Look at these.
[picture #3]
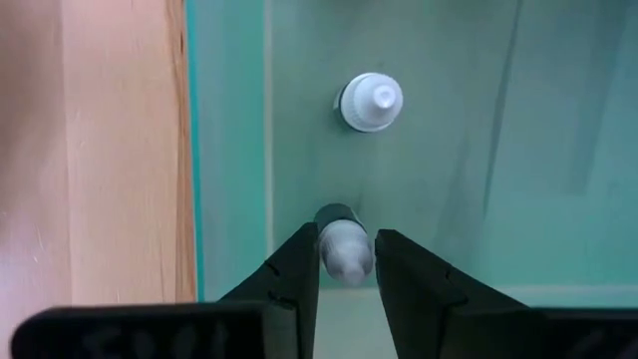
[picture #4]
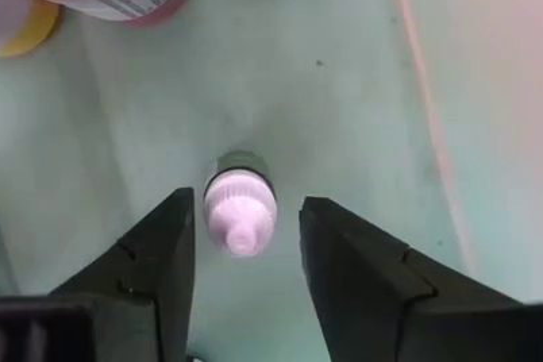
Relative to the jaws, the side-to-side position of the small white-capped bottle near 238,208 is 0.5 cm to the left.
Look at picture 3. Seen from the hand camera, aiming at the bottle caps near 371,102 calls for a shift up.
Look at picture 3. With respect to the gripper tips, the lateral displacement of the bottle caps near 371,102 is 0.3 cm to the right.
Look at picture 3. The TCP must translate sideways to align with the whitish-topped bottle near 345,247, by 0.3 cm to the left.
